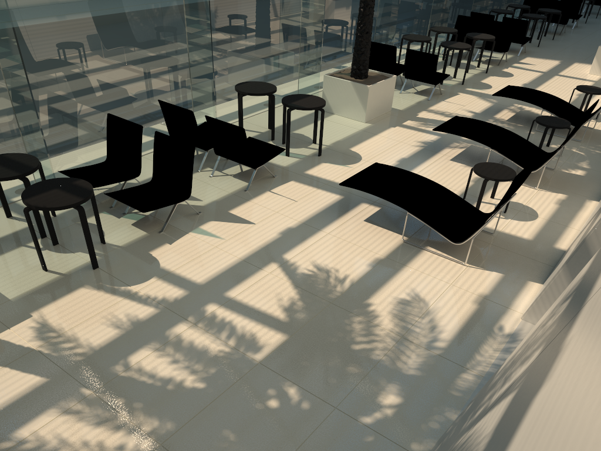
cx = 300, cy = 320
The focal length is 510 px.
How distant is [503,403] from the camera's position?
1.89 m

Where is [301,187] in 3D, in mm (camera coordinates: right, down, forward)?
(21, -1896, 7289)

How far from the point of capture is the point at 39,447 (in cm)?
376

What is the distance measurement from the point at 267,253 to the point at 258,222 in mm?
718

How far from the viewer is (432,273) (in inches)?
227

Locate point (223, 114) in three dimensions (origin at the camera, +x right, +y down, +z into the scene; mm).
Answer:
(-1331, -3579, 8895)

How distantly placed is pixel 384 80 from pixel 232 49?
283 centimetres

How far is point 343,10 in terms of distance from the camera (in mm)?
10341

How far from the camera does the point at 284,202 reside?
6.91m

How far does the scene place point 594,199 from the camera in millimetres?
7421

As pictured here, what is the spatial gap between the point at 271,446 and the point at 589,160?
7818 mm

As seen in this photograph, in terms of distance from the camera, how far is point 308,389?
4328mm

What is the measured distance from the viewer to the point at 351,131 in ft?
30.0

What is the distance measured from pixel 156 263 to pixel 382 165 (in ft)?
10.9

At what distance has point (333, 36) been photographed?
1043 centimetres

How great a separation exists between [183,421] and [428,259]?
3.47 meters

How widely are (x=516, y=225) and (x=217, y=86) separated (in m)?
5.29

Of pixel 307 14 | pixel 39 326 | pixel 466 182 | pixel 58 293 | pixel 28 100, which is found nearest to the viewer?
pixel 39 326

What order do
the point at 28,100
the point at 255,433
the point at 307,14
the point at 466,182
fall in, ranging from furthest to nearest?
the point at 307,14 > the point at 466,182 > the point at 28,100 > the point at 255,433

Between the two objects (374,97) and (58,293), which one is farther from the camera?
(374,97)

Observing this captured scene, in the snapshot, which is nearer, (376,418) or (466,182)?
(376,418)

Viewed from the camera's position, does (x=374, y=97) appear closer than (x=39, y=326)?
No

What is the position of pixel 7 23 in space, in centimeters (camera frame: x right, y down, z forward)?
(-303, -308, 530)
